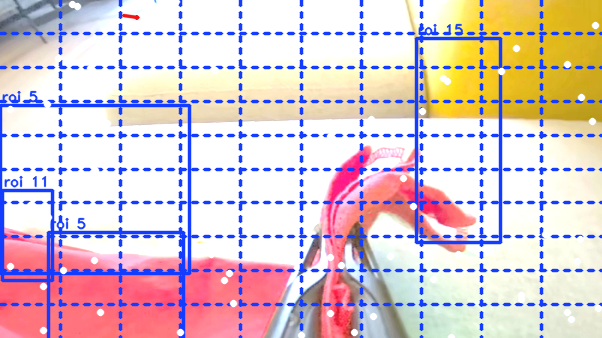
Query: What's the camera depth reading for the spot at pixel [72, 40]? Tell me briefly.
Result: The spot at pixel [72, 40] sits about 1913 millimeters away.
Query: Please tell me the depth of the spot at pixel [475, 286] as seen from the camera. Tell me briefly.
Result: It's roughly 166 millimeters from the lens.
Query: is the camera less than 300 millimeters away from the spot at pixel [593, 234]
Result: Yes
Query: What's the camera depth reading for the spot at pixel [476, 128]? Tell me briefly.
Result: That's 287 millimeters.
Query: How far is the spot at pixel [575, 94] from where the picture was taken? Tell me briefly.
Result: Roughly 338 millimeters.
